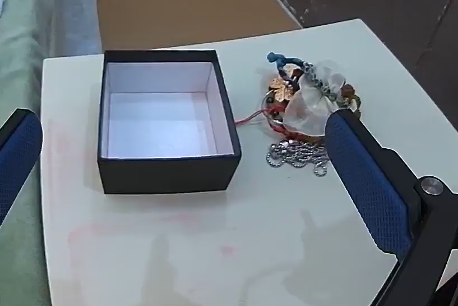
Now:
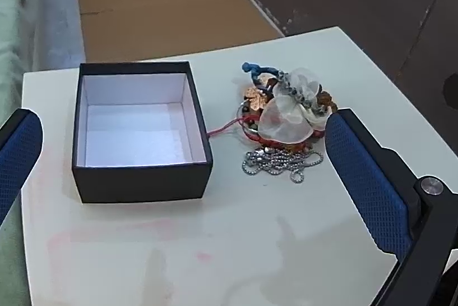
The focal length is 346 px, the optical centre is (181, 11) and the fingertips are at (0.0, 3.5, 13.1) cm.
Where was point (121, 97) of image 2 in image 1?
[146, 85]
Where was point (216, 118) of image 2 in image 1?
[240, 109]
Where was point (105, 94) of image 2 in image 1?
[130, 81]
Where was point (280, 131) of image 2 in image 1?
[305, 124]
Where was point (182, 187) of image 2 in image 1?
[207, 179]
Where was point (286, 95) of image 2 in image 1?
[312, 87]
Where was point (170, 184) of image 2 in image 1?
[195, 176]
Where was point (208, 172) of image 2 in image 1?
[235, 164]
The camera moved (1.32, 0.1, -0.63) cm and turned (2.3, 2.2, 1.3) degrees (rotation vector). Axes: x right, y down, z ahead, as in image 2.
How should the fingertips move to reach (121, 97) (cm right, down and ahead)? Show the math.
Same point in image 1: (146, 85)
Lens distortion: too large to triangulate
Estimated depth ≈ 32.4 cm
Right of the camera ≈ -5.8 cm
Down from the camera ≈ 8.3 cm
From the fingertips = (right, down, depth) - fingertips = (-5.8, 8.3, 32.4) - (0.0, 3.5, 13.1) = (-5.8, 4.8, 19.3) cm
If I closed now, would that point be between the fingertips? no
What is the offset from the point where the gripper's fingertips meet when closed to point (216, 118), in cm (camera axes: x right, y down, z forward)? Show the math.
Same point in image 1: (240, 109)
Lens distortion: too large to triangulate
Estimated depth ≈ 32.7 cm
Right of the camera ≈ 3.4 cm
Down from the camera ≈ 10.5 cm
From the fingertips = (right, down, depth) - fingertips = (3.4, 10.5, 32.7) - (0.0, 3.5, 13.1) = (3.4, 7.0, 19.6) cm
If I closed now, would that point be between the fingertips? no
